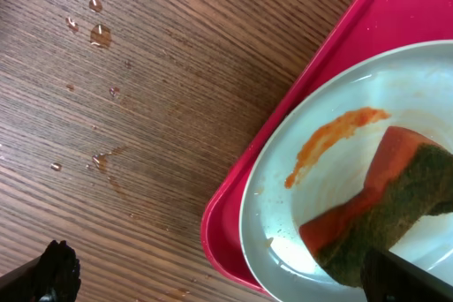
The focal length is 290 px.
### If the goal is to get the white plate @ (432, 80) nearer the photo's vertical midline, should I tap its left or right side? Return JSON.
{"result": "right"}

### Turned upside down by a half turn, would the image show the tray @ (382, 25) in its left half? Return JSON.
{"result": "yes"}

